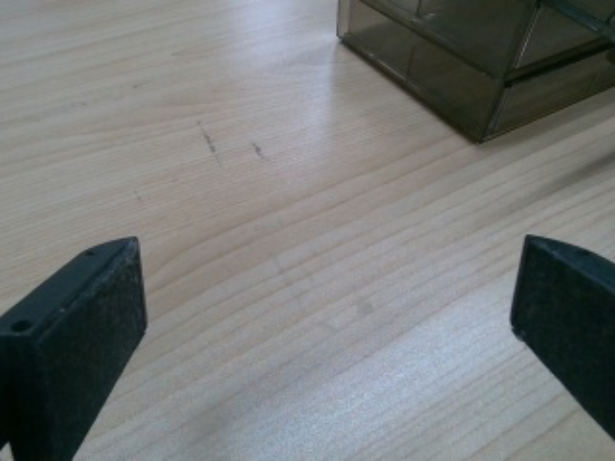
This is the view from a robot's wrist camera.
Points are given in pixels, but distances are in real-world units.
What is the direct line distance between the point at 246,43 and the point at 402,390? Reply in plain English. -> From the point at 246,43 to the point at 402,390 it is 0.24 metres.
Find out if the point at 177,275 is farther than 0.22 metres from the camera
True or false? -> false
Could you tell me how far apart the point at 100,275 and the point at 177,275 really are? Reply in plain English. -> The point at 100,275 and the point at 177,275 are 0.09 metres apart.
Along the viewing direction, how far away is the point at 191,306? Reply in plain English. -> Measured from the camera, the point at 191,306 is 0.16 metres away.
